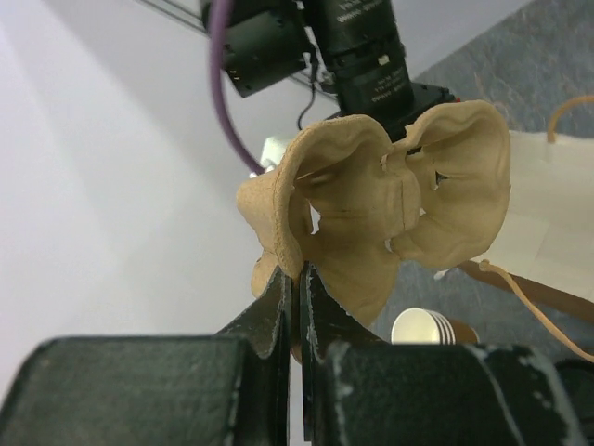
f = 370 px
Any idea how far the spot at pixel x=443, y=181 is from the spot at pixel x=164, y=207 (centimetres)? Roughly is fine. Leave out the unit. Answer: 59
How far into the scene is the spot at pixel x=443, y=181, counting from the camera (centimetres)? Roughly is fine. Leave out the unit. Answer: 23
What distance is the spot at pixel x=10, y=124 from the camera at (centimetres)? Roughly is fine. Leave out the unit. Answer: 59
